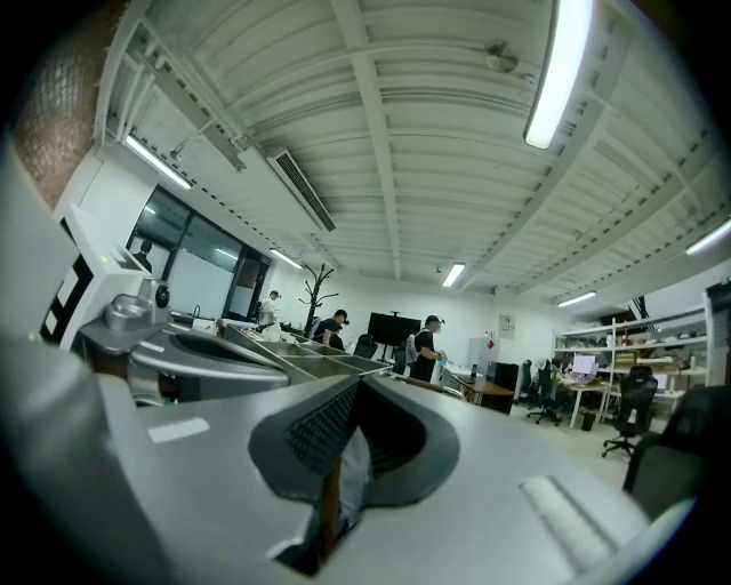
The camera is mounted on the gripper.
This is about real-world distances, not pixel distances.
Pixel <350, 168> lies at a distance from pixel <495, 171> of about 173 centimetres.
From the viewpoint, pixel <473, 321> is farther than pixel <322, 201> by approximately 120 centimetres.
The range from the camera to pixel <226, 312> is 383 centimetres.
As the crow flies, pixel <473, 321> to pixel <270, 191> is 492 centimetres.
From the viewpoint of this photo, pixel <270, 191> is 213 centimetres away.
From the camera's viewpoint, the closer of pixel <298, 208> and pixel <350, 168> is pixel <350, 168>.
